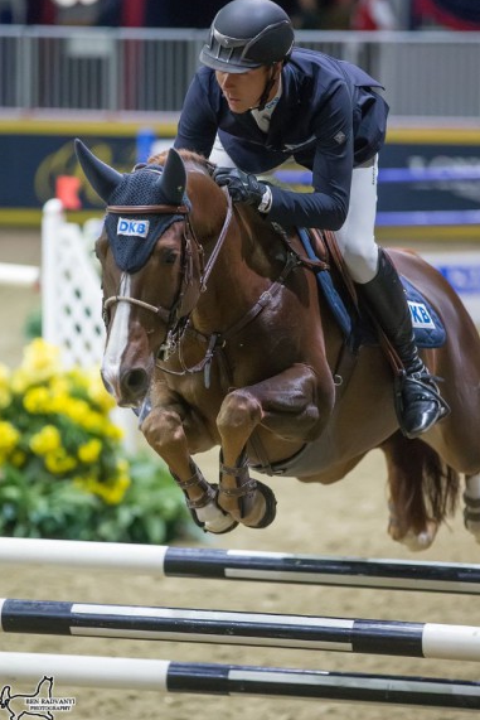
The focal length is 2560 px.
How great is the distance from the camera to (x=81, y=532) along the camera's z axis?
1298 centimetres

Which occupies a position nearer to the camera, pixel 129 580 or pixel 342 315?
pixel 342 315

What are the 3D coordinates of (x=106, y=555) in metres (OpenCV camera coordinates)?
(-0.40, 0.58, 7.60)

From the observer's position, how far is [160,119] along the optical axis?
29.9 meters

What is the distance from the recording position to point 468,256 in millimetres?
21478

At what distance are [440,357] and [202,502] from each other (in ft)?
6.72

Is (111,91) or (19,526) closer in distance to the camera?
(19,526)

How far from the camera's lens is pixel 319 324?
7.74 meters

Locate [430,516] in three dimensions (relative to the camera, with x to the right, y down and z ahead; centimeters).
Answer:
(75, 62, 1007)

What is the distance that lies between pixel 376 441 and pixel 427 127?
20.6 metres

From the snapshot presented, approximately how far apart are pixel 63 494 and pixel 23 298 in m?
11.6

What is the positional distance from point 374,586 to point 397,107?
22.0 m

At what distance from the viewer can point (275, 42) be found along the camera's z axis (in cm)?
696

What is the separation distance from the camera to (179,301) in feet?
21.9

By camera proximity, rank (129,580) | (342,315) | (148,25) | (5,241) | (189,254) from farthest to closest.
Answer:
(148,25) → (5,241) → (129,580) → (342,315) → (189,254)

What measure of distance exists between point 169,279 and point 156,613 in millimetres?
1052

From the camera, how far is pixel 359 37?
2851cm

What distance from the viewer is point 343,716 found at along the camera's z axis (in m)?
9.59

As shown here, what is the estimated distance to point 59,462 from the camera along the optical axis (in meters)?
13.4

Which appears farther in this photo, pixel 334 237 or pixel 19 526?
pixel 19 526

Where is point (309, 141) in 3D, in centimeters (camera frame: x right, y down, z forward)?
(20, -64, 745)

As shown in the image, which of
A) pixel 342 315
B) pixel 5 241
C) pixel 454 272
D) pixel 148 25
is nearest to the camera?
pixel 342 315

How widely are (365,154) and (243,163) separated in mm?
404
